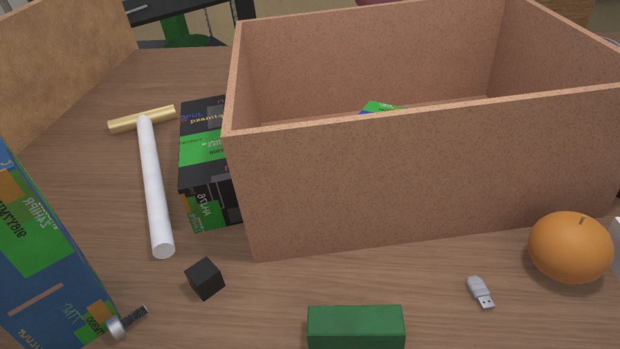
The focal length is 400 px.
The bolt near 121,324 and the block near 356,327 are 0.224 m apart.
Of the box near 205,167 and the block near 356,327, the one nearer the lens is the block.
The camera is separated from the spot at 576,271 by 0.360 m.
